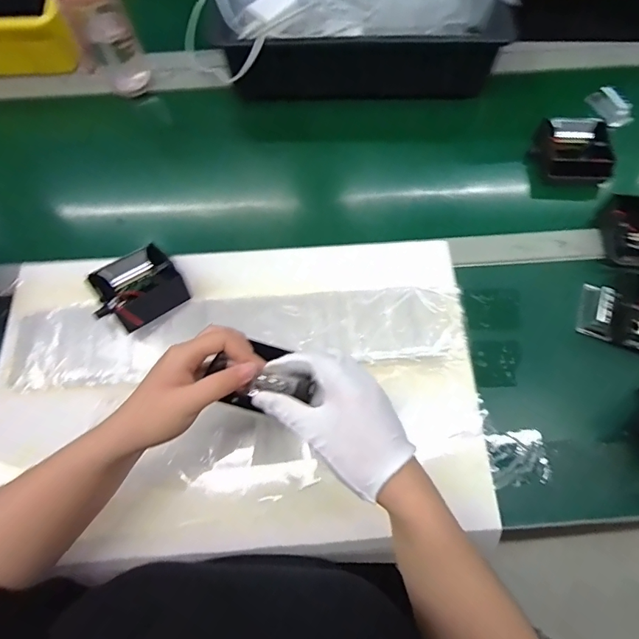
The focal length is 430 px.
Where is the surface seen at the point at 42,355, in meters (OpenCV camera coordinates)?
(-0.304, 0.039, 0.485)

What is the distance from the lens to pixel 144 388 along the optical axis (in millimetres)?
355

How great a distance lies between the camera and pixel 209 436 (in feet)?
1.53

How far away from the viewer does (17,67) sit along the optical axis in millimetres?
630

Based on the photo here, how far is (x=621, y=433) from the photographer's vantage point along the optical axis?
0.46 meters

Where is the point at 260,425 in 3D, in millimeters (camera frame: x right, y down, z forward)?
(-64, 115, 477)

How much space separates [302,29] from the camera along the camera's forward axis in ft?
2.04

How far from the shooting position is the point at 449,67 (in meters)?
0.60

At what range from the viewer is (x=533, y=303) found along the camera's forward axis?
524 mm

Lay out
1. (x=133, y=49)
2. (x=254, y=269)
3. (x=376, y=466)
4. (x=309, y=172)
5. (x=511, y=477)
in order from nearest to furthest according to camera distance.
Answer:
(x=376, y=466) → (x=511, y=477) → (x=254, y=269) → (x=133, y=49) → (x=309, y=172)

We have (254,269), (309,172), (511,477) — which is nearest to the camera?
(511,477)

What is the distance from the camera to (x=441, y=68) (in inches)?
23.67

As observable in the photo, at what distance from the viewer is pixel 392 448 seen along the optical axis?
0.33m

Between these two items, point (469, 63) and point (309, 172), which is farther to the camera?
point (309, 172)

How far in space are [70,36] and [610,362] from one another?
2.708 feet

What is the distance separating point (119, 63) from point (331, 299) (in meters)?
0.48

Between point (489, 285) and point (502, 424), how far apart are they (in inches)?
6.73

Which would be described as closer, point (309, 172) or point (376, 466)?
point (376, 466)

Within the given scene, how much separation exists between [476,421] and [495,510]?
3.46 inches

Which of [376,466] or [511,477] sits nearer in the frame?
[376,466]

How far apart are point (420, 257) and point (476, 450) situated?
23.9 cm

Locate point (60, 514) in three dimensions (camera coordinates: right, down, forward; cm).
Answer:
(-19.8, 14.9, 34.1)

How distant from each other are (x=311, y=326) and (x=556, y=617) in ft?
2.48
